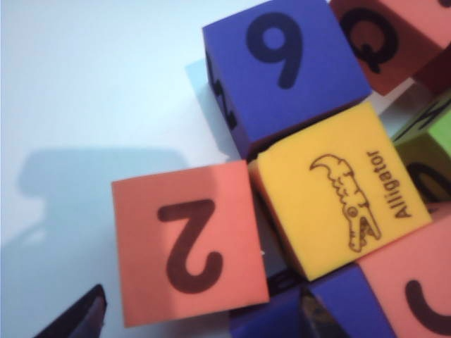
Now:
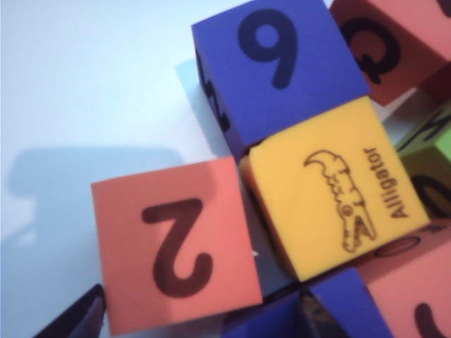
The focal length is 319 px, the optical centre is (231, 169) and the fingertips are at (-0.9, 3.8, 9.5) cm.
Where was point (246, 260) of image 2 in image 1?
[254, 259]
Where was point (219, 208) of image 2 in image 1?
[230, 209]
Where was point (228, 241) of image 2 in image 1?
[238, 238]
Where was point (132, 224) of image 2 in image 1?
[149, 222]
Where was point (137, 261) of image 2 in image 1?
[152, 258]
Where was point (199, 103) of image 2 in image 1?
[208, 102]
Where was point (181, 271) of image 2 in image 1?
[193, 268]
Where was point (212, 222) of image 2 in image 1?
[223, 221]
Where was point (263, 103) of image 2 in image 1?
[270, 102]
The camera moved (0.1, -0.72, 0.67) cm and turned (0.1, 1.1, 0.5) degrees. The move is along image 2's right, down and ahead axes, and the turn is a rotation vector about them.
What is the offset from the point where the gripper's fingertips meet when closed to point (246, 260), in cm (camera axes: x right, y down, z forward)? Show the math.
Match in image 1: (254, 259)
Lens distortion: small
Without the rotation = (254, 259) rotated by (-0.1, -1.1, -0.5) degrees = (249, 259)
Parallax in x = 249 - 246 = 3 px, too small to triangulate
Depth ≈ 10.7 cm
Right of the camera = (x - centre x) * depth / focal length = (246 - 231) * 10.7 / 319 = 0.5 cm
Down from the camera = (y - centre y) * depth / focal length = (260 - 169) * 10.7 / 319 = 3.1 cm
From the fingertips = (right, down, depth) - fingertips = (0.5, 3.1, 10.7) - (-0.9, 3.8, 9.5) = (1.4, -0.7, 1.2) cm
If I closed now, would that point be between the fingertips? maybe
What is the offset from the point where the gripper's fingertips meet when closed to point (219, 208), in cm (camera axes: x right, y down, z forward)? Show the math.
Match in image 1: (230, 209)
Lens distortion: small
Without the rotation = (230, 209) rotated by (-0.1, -1.1, -0.5) degrees = (224, 210)
Parallax in x = 224 - 219 = 5 px, too small to triangulate
Depth ≈ 10.9 cm
Right of the camera = (x - centre x) * depth / focal length = (219 - 231) * 10.9 / 319 = -0.4 cm
Down from the camera = (y - centre y) * depth / focal length = (208 - 169) * 10.9 / 319 = 1.3 cm
From the fingertips = (right, down, depth) - fingertips = (-0.4, 1.3, 10.9) - (-0.9, 3.8, 9.5) = (0.5, -2.5, 1.4) cm
If I closed now, would that point be between the fingertips? no
